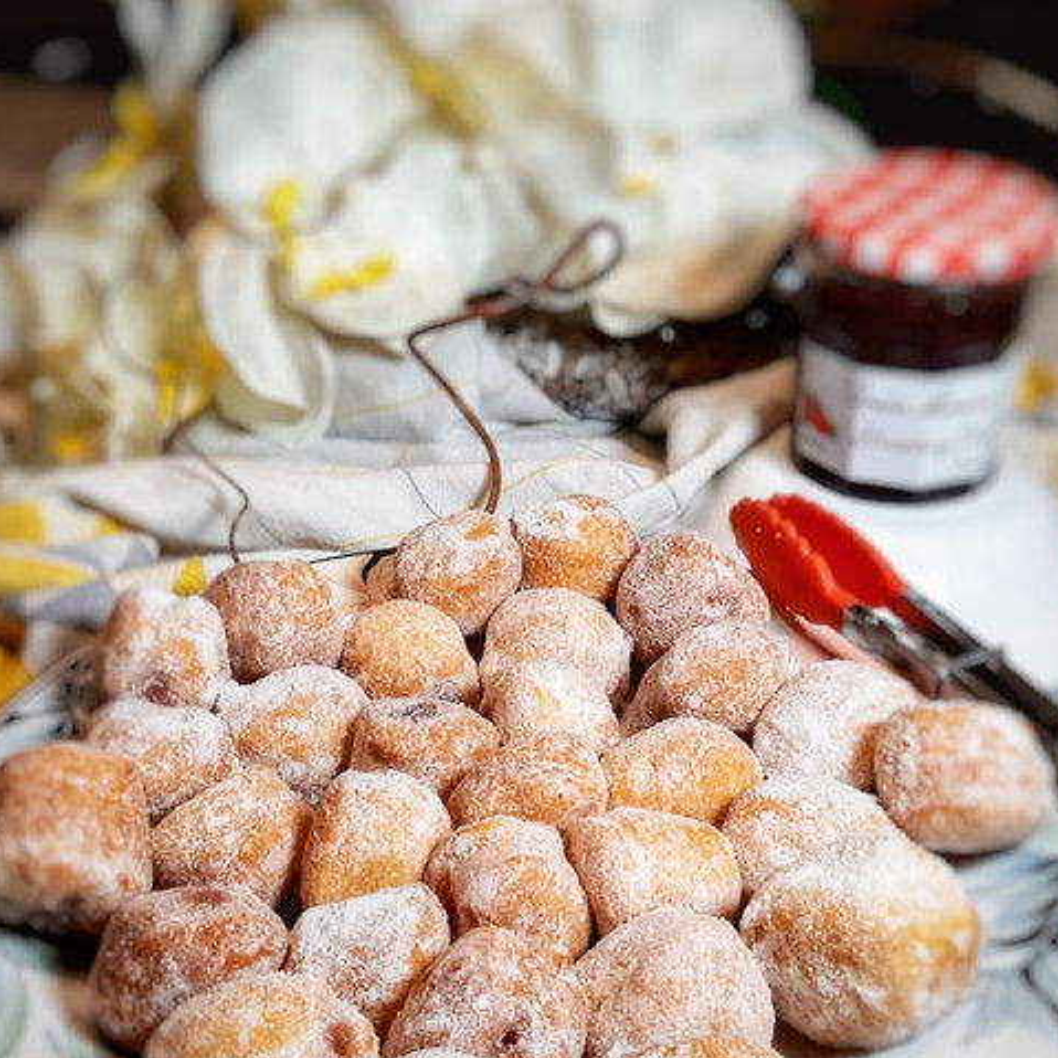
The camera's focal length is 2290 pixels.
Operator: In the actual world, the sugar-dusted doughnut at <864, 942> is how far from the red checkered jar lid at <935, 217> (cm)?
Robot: around 26.7 centimeters
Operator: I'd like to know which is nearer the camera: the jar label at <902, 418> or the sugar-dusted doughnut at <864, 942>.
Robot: the sugar-dusted doughnut
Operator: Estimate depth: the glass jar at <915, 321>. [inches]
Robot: around 26.2 inches
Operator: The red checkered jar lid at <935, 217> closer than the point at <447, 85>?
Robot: yep
